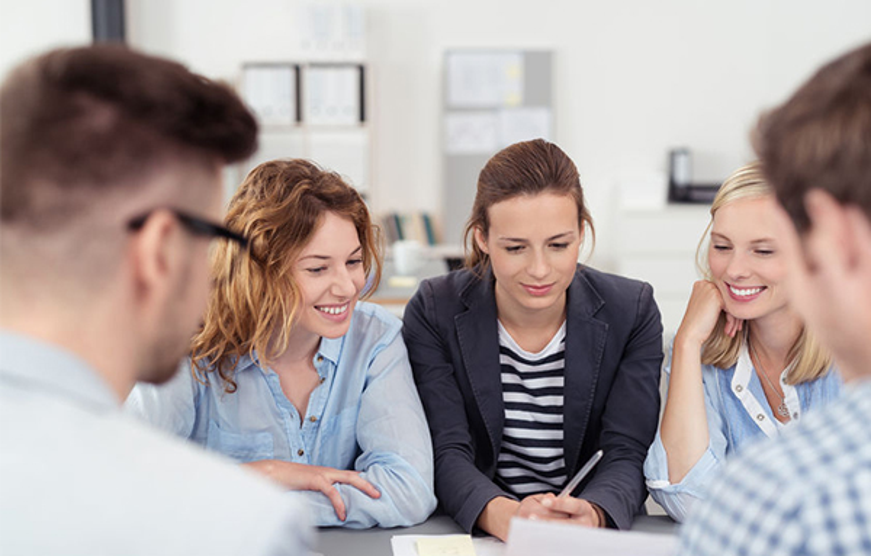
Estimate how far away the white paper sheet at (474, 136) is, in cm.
548.8
